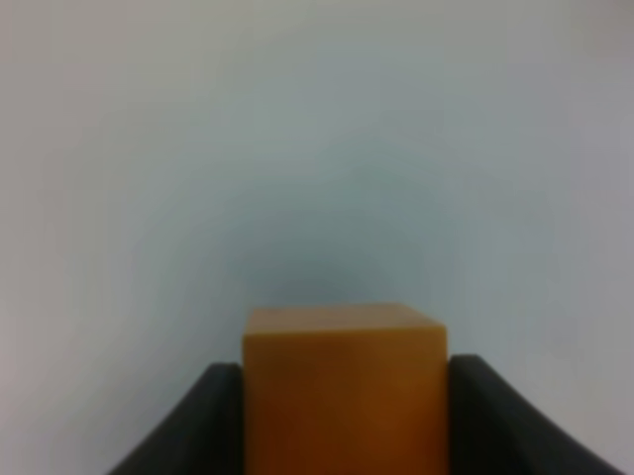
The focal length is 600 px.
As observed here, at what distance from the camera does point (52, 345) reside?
22.9 cm

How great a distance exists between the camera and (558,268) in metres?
0.331

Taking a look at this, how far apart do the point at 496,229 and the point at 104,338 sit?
0.199 m

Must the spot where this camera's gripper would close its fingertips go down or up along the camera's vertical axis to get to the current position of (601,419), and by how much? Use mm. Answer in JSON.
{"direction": "down", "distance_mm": 69}

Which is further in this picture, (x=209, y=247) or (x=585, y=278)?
(x=585, y=278)

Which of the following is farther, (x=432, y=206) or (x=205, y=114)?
(x=432, y=206)

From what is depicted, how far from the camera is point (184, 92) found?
0.841 ft

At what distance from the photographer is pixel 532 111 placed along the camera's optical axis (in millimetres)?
334

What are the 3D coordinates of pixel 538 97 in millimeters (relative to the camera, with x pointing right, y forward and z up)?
(121, 336, 78)

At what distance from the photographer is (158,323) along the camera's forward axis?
0.803ft

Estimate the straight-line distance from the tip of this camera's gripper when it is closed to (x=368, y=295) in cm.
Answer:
16.5

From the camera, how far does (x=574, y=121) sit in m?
0.346

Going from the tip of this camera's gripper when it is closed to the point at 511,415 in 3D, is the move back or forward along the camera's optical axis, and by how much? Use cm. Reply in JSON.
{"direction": "back", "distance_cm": 2.7}

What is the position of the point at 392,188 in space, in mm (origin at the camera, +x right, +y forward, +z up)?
(36, 294, 24)

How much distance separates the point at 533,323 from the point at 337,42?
0.177 m

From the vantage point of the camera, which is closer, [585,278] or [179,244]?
[179,244]

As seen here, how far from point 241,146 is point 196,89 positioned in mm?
30

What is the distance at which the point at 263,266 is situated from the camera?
26.4 centimetres

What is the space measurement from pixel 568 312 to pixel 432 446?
243 millimetres

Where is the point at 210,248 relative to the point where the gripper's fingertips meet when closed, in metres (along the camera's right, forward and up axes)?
(-0.049, 0.135, 0.025)

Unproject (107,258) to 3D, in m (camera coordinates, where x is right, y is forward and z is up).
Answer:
(-0.083, 0.239, -0.008)

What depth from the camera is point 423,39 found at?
30.8 cm

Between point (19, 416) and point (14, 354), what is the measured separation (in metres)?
0.022

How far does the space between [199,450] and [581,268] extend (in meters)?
0.295

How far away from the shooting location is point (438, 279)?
30.0cm
